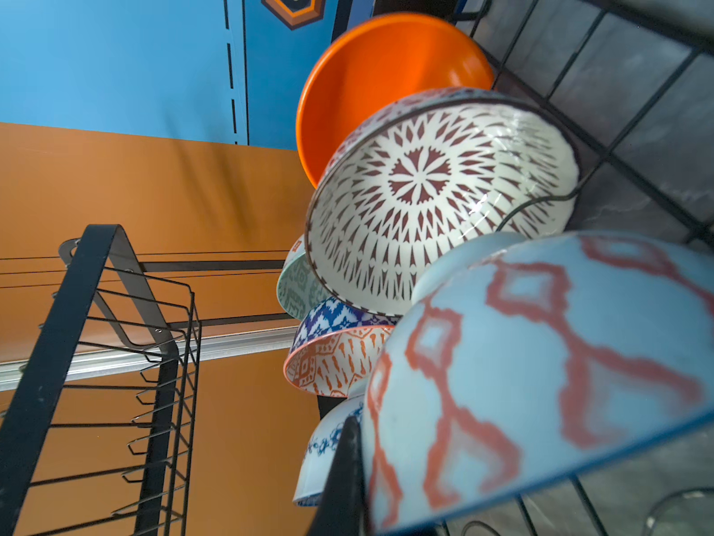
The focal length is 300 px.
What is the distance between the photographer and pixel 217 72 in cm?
24.4

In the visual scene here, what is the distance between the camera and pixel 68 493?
2.071 ft

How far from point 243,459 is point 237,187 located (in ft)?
2.06

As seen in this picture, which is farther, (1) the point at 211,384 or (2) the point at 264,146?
(1) the point at 211,384

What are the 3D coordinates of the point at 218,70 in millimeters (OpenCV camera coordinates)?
(-110, -148, 243)

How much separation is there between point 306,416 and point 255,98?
72.3cm

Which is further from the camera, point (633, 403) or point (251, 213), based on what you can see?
point (251, 213)

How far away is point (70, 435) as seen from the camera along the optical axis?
669 mm

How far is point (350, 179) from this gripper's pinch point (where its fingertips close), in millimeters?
98

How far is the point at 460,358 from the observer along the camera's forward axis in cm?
5.8

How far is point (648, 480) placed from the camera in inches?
3.95

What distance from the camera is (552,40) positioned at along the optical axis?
0.14 metres

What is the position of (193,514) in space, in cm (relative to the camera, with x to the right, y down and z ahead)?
(-33.8, 47.8, 65.4)

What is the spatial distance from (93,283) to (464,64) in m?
0.25

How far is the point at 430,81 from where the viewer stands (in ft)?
0.51

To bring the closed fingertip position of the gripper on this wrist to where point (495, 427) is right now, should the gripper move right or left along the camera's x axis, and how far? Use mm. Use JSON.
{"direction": "right", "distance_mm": 18}

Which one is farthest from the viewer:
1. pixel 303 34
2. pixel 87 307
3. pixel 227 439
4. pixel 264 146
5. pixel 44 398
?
pixel 227 439

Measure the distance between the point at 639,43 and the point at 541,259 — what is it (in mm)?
112

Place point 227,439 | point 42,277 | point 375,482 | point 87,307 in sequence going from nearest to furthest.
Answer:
point 375,482, point 87,307, point 42,277, point 227,439

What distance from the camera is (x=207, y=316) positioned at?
0.67m

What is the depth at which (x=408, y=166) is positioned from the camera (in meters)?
0.15

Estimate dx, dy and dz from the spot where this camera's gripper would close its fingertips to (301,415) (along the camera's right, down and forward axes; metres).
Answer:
(-0.144, 0.305, 0.693)

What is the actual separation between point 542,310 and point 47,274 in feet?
1.95

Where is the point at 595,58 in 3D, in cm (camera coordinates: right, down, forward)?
(10.3, -8.4, 12.1)

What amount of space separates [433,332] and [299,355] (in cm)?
17.1

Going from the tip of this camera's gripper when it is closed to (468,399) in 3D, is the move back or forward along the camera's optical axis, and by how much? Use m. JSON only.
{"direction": "back", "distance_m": 0.043}

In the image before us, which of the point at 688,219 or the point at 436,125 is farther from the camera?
the point at 436,125
